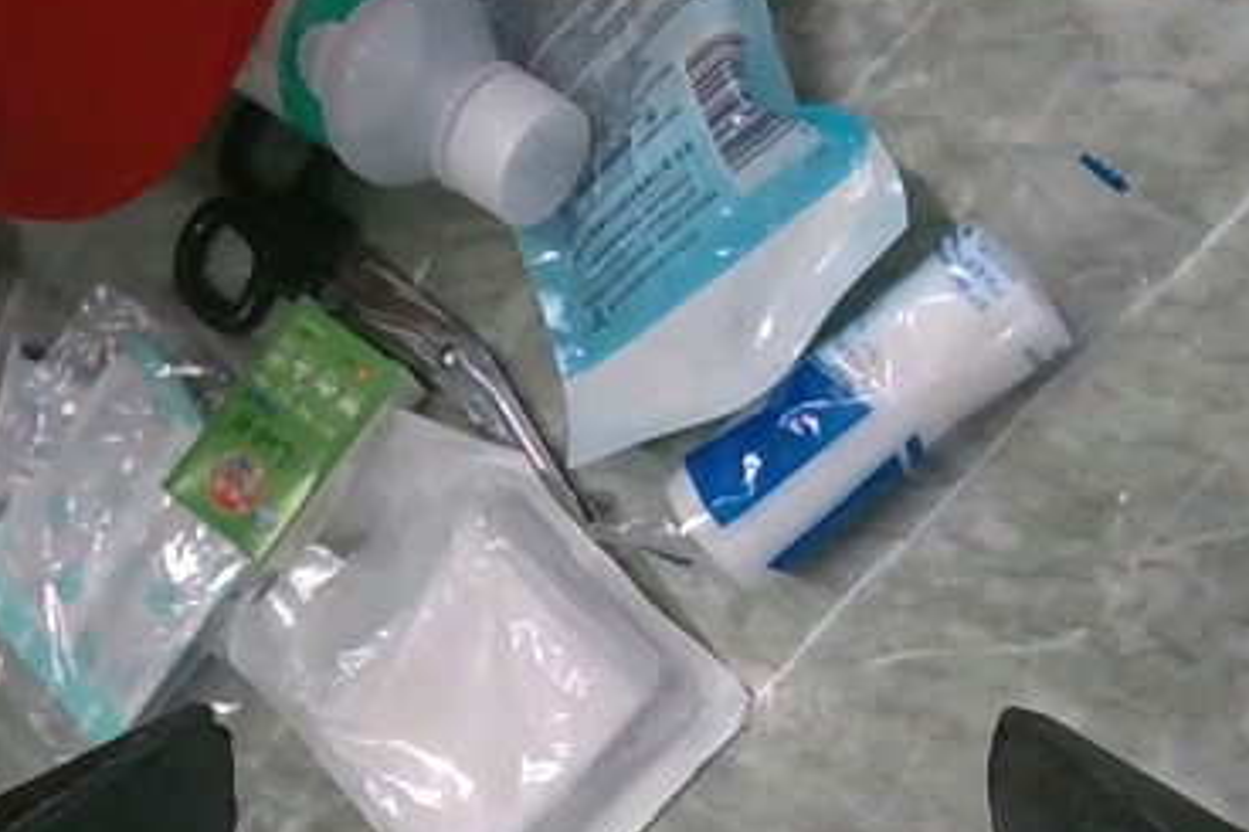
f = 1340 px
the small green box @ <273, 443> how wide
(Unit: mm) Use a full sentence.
The small green box @ <273, 443> measures 32 mm across.
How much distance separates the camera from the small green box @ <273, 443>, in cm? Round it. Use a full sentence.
The estimated depth of the small green box @ <273, 443> from the camera is 32 cm.
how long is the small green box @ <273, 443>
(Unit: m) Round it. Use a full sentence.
In the real world, the longest dimension of the small green box @ <273, 443> is about 0.06 m.
